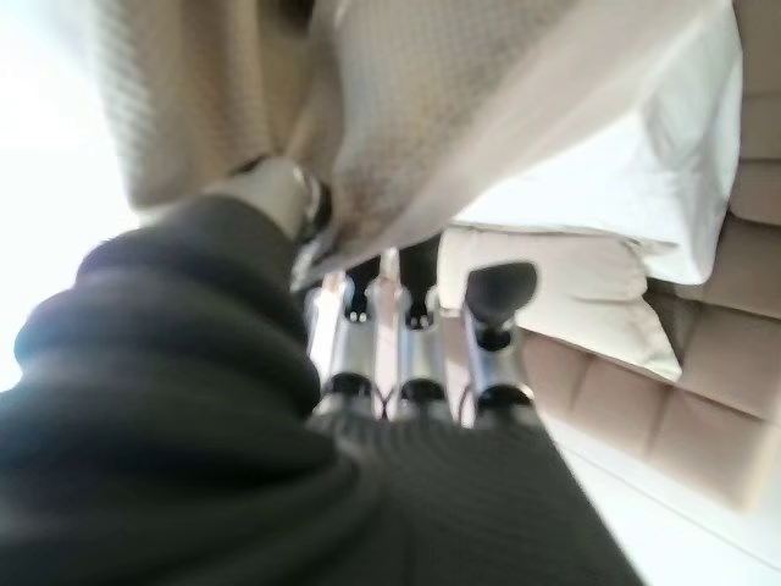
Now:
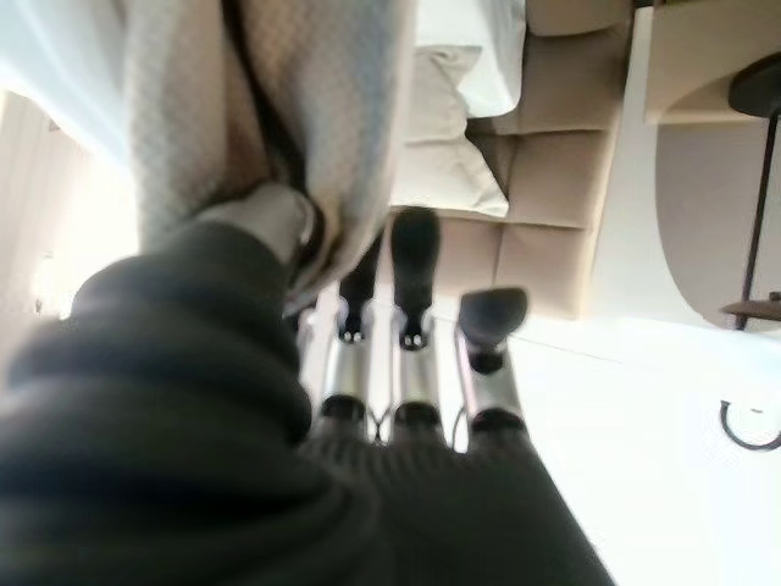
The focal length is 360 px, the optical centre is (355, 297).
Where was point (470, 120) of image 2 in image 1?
[650, 282]
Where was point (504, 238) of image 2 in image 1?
[671, 402]
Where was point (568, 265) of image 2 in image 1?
[742, 451]
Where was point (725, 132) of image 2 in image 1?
out of view
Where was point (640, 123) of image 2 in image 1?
out of view
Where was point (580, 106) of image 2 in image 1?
[777, 300]
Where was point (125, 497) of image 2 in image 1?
on the gripper
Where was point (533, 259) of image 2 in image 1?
[703, 433]
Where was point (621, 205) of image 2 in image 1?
out of view
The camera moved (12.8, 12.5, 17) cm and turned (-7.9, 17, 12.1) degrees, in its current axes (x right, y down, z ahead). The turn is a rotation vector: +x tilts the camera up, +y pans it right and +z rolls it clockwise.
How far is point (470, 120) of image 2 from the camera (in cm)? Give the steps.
Same point in image 1: (650, 282)
Lens distortion: small
Without the rotation = (650, 282) rotated by (7.9, -17, -12.1) degrees = (495, 195)
Shift in y = 195 - 120 = 75 px
Pixels from centre = 195 - 297 = -102 px
Depth = (focal length × move down - pixels from centre × move ahead) / shift = (360 × 12.5 - (-102) × 17) / 75 = (4500 - (-1734)) / 75 = 6234 / 75 = 83.1 cm
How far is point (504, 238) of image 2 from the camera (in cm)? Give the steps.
Same point in image 1: (671, 402)
Lens distortion: small
Without the rotation = (671, 402) rotated by (7.9, -17, -12.1) degrees = (521, 291)
Shift in y = 291 - 238 = 53 px
Pixels from centre = 291 - 297 = -6 px
Depth = (focal length × move down - pixels from centre × move ahead) / shift = (360 × 12.5 - (-6) × 17) / 53 = (4500 - (-102)) / 53 = 4602 / 53 = 86.8 cm
